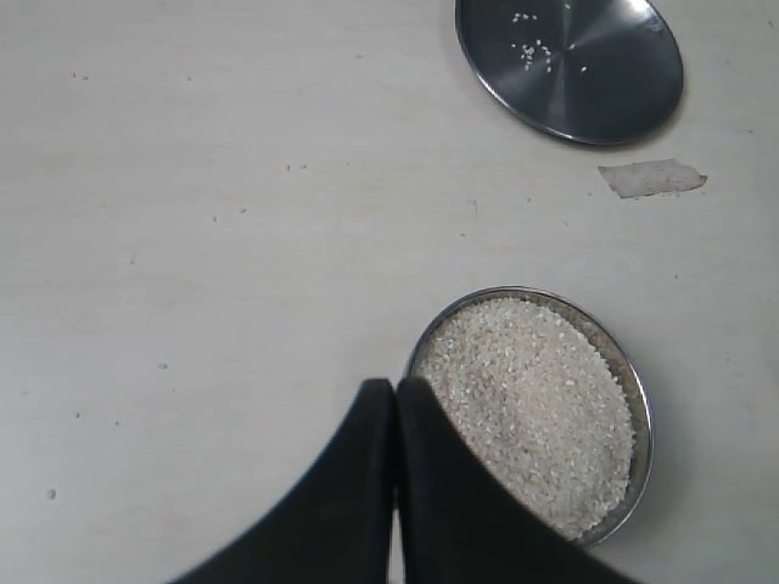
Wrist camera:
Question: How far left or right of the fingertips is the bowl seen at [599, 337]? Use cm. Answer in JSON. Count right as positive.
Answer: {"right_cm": 12}

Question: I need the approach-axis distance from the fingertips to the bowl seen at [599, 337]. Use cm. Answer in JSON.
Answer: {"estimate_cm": 22}

